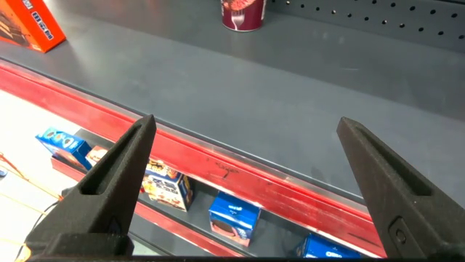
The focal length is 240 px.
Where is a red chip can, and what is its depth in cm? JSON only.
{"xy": [243, 12], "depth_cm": 36.4}
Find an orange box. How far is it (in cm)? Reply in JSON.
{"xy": [30, 28], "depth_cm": 31.4}
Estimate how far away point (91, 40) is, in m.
0.367
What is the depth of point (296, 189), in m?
0.232
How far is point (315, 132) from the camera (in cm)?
26.6
